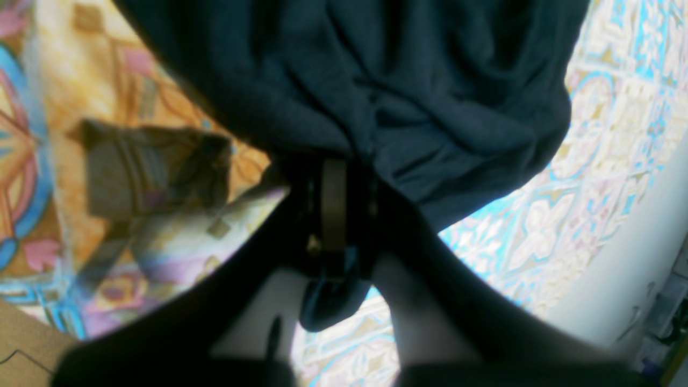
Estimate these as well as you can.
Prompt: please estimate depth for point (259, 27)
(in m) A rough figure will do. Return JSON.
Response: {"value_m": 0.09}

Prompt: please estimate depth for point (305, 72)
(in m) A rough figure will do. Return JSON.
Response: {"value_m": 0.10}

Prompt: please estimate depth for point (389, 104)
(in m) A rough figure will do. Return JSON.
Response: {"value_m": 0.12}

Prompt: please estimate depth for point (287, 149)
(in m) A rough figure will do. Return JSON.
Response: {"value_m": 0.11}

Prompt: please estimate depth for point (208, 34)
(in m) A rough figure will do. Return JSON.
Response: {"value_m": 0.09}

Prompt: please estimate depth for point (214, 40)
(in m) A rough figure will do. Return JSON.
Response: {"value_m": 0.09}

